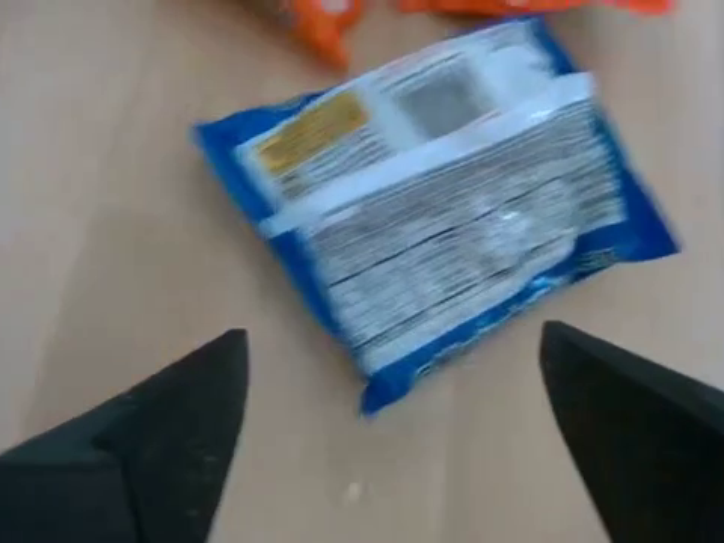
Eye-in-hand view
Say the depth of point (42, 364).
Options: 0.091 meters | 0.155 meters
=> 0.155 meters
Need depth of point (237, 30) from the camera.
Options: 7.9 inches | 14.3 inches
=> 7.9 inches
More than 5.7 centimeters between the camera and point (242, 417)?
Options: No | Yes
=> Yes
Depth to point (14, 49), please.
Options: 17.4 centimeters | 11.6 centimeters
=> 17.4 centimeters
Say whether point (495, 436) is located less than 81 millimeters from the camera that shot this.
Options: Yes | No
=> No
